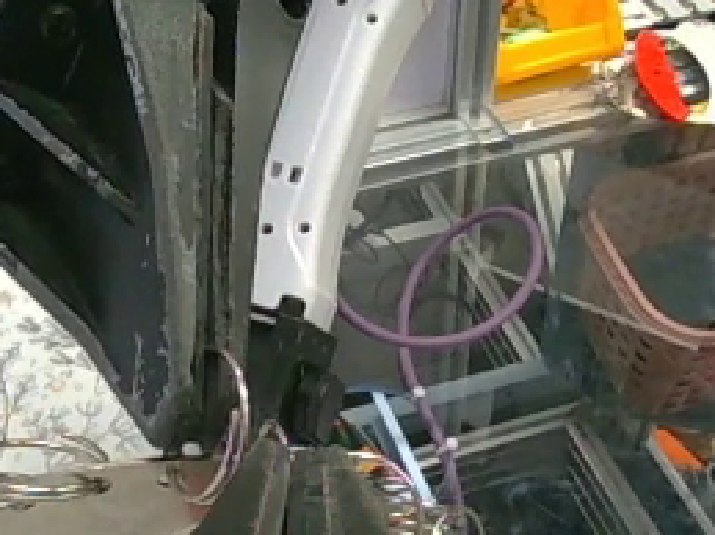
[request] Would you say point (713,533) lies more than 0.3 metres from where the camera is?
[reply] yep
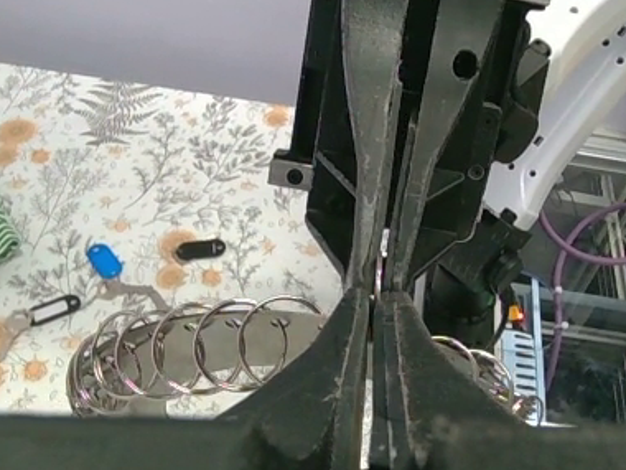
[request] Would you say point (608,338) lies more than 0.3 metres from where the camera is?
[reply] yep
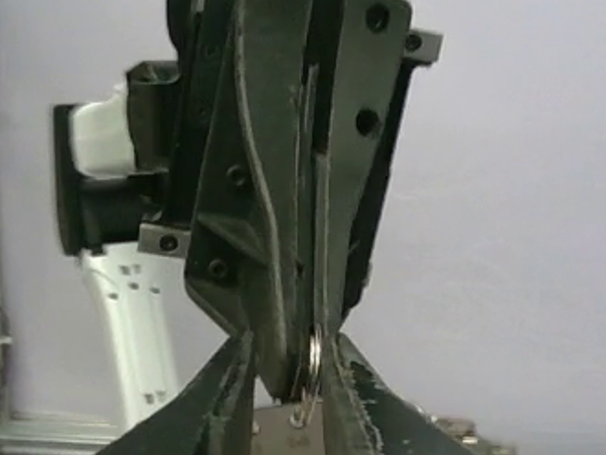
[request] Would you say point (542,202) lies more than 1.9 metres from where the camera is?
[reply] nope
